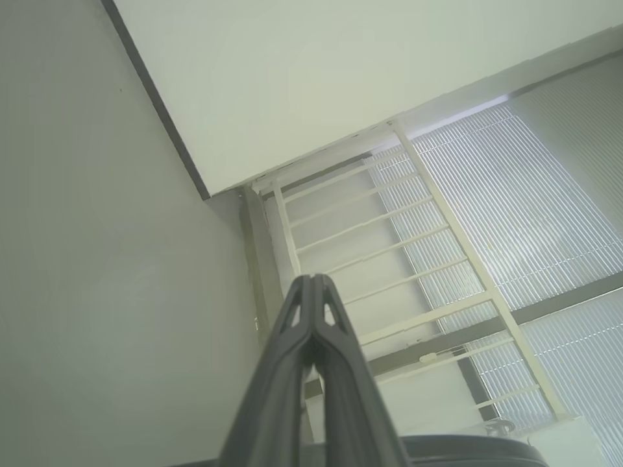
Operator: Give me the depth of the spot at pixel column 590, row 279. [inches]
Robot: Approximately 52.9 in.
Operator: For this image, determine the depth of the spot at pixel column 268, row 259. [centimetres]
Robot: I'd estimate 166.4 cm.
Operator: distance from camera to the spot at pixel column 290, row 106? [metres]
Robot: Somewhere near 1.363 m.
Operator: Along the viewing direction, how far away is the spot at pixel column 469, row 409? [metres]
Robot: 1.215 m or so.
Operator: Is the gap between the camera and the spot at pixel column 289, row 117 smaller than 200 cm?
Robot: Yes
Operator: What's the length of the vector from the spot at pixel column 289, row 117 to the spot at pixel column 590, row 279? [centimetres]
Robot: Roughly 152.6 cm in a straight line.
